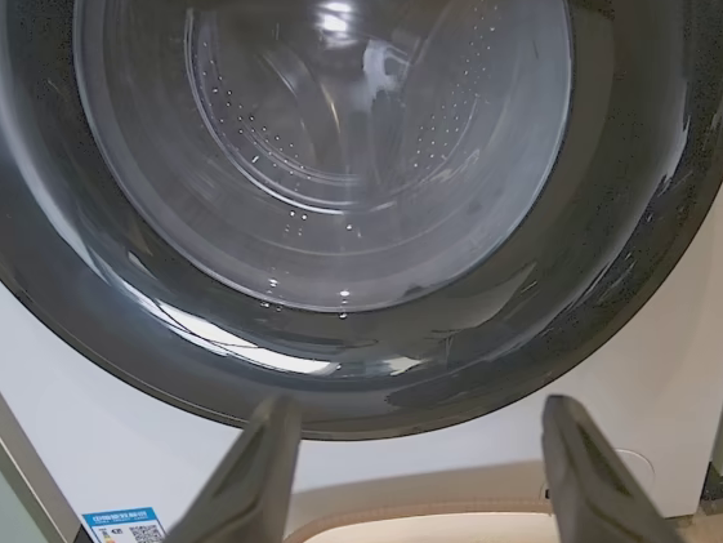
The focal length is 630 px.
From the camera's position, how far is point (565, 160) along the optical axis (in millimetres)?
393

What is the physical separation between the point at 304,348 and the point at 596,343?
0.207 m

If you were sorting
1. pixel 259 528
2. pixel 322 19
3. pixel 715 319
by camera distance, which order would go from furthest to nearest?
pixel 715 319 > pixel 322 19 > pixel 259 528

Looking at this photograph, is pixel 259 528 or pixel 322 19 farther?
pixel 322 19

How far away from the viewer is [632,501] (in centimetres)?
7.2

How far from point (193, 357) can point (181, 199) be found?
0.111 m

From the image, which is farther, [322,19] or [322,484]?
[322,484]

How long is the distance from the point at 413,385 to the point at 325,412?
68 mm

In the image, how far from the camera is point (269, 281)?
1.566 ft

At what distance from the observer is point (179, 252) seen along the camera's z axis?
457mm

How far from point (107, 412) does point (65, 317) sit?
0.380 ft

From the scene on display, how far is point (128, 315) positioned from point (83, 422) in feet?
0.447

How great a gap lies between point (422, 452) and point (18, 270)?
0.332m

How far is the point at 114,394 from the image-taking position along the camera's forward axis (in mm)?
509

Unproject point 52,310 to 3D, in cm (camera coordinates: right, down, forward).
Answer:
(-20.1, 2.7, 43.3)

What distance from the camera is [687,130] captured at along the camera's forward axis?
1.168 feet

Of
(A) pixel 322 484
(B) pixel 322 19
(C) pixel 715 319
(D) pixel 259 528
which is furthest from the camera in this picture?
(A) pixel 322 484

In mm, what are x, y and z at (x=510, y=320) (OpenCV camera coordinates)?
(105, 35, 435)

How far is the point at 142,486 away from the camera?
561mm

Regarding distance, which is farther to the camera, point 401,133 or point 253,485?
point 401,133

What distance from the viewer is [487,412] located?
46.0cm

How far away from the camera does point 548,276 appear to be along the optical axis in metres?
0.419

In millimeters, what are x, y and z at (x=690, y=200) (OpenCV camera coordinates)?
(199, -43, 371)
